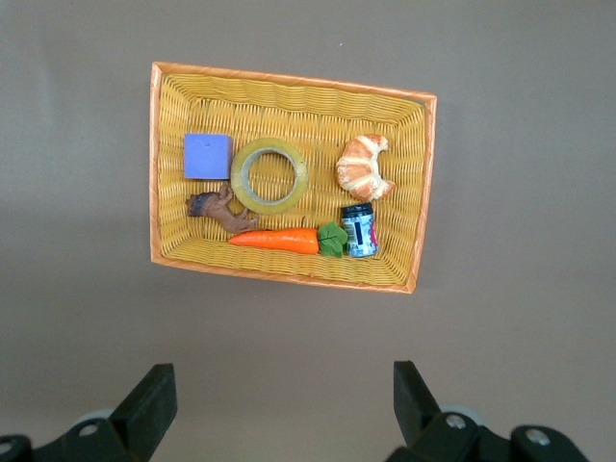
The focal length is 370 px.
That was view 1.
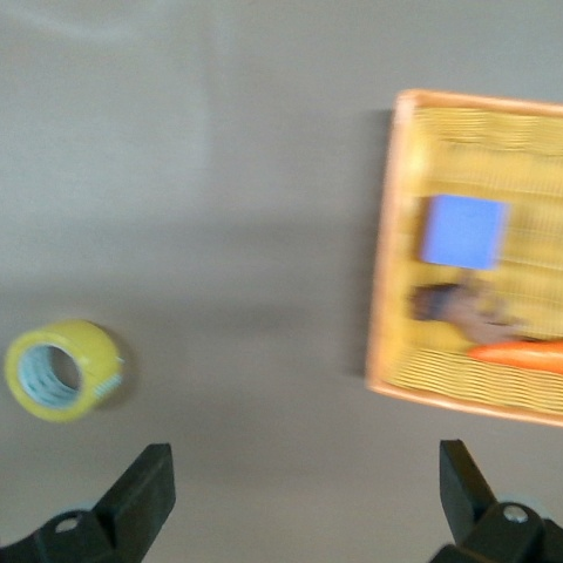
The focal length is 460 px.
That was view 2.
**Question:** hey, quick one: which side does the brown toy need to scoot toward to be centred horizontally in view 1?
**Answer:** right

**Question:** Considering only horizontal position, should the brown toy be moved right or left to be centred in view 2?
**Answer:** left

